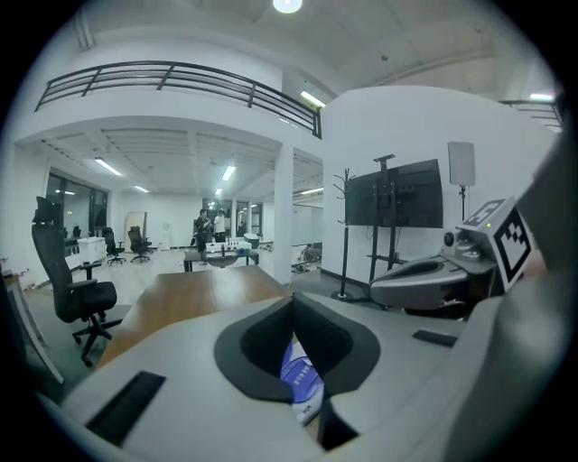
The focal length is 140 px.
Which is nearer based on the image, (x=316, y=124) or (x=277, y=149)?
(x=277, y=149)

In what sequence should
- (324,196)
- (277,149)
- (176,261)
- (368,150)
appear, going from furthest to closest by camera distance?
(176,261)
(324,196)
(277,149)
(368,150)

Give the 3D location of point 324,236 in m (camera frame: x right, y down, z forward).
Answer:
(0.664, 0.168, 2.613)

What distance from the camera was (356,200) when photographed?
174.0 centimetres

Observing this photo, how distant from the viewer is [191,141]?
1779 mm

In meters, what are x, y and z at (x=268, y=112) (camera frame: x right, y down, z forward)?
(-0.404, -2.130, 2.031)

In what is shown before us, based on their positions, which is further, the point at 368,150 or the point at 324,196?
the point at 324,196

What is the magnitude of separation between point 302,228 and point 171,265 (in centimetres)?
389.6

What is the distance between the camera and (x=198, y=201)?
5.08m

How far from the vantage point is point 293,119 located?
2.31 m

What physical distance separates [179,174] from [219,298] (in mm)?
4550

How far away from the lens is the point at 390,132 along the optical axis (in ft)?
4.70

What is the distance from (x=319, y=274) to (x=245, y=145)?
3.03 m

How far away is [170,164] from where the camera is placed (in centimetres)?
260.1

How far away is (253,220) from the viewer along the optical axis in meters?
5.66

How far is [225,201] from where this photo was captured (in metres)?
5.29

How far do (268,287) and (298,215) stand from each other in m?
2.38

